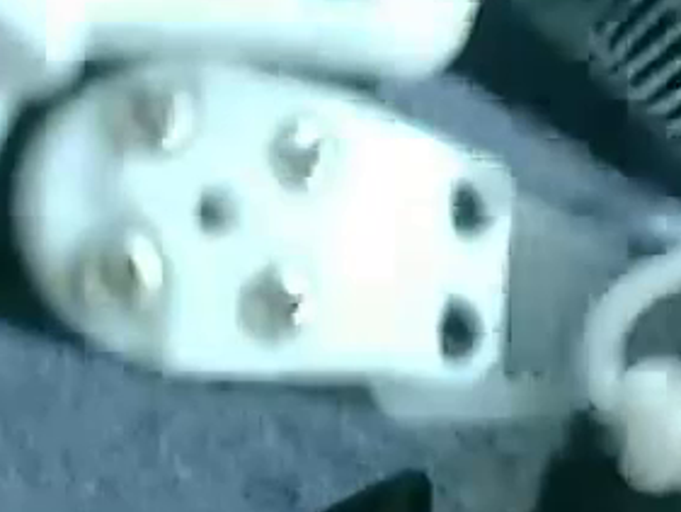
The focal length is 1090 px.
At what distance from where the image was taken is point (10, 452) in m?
0.23

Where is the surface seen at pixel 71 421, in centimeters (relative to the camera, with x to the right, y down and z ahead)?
(-5.6, 3.5, 24.1)

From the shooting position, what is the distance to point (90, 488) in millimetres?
235

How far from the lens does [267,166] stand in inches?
3.15

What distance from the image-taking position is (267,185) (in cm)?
8.0

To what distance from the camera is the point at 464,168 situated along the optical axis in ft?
0.30

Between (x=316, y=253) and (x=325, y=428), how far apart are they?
175mm

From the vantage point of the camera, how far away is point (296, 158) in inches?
3.17

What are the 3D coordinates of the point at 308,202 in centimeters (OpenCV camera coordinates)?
(-0.2, -0.4, 8.2)

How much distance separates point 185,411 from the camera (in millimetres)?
247

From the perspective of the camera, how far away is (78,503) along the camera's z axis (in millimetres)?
233

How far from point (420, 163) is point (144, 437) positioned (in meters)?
0.17

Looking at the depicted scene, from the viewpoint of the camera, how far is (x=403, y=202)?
3.41 inches

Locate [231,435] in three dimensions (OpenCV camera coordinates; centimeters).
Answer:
(-2.4, 4.0, 24.7)
